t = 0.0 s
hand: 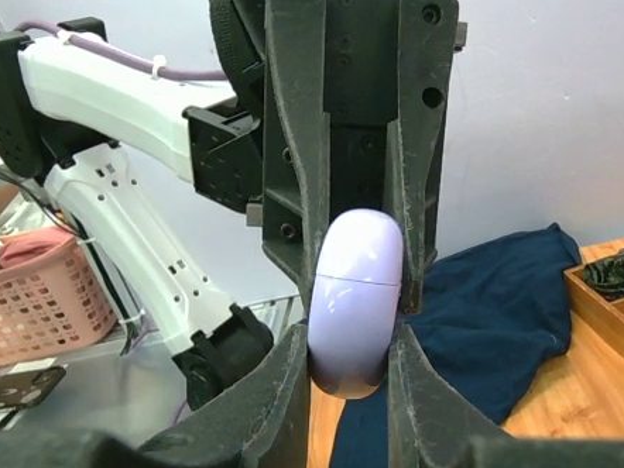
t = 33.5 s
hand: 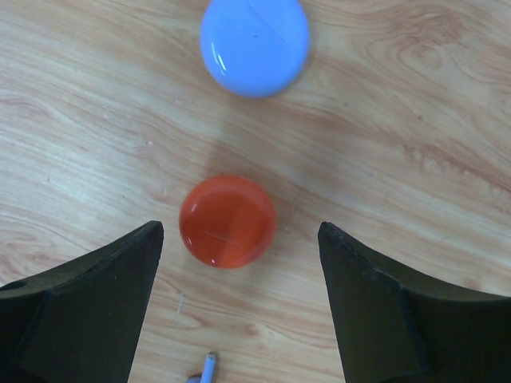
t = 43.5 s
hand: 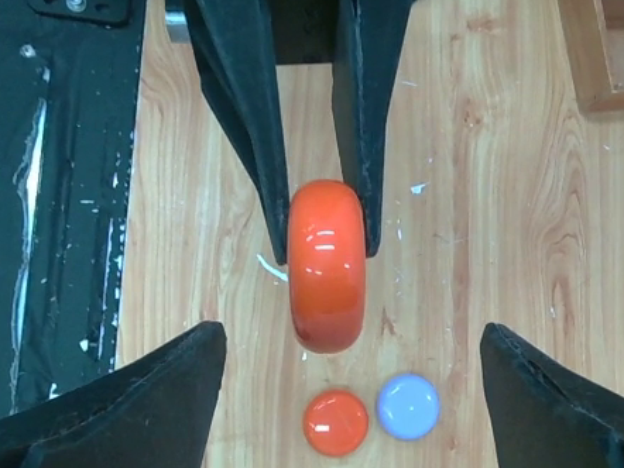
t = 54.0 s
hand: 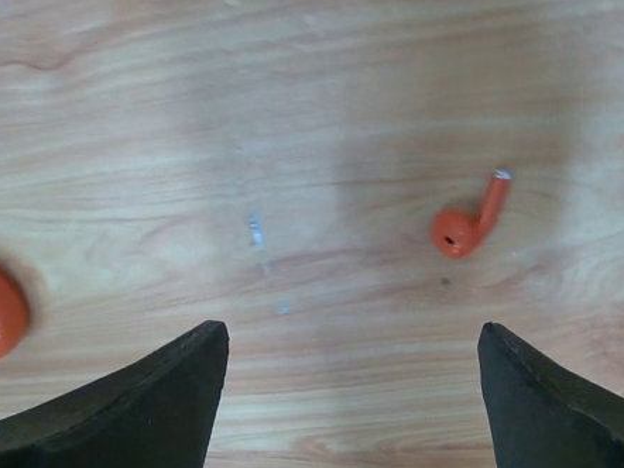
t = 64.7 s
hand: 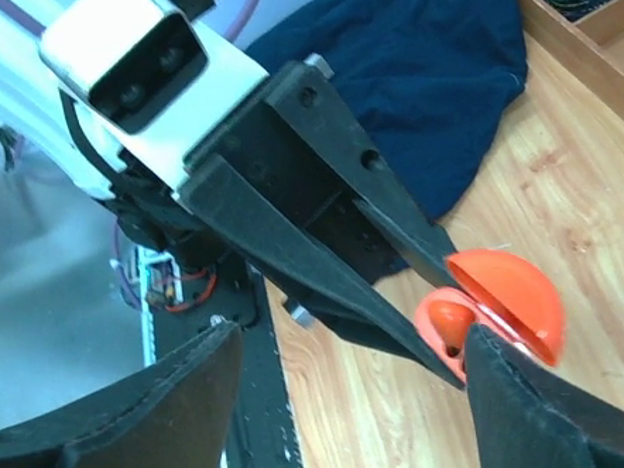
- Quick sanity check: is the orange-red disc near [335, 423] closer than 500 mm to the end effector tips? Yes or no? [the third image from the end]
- Yes.
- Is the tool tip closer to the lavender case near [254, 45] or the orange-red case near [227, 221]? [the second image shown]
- The orange-red case.
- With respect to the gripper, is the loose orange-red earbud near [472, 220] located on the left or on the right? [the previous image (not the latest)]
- Right.
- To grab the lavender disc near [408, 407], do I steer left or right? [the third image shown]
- Right.
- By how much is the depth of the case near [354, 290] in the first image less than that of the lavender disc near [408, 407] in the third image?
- 298 mm.
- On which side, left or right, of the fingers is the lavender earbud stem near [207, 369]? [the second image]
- Left.
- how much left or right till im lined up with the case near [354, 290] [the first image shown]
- 2 mm right.
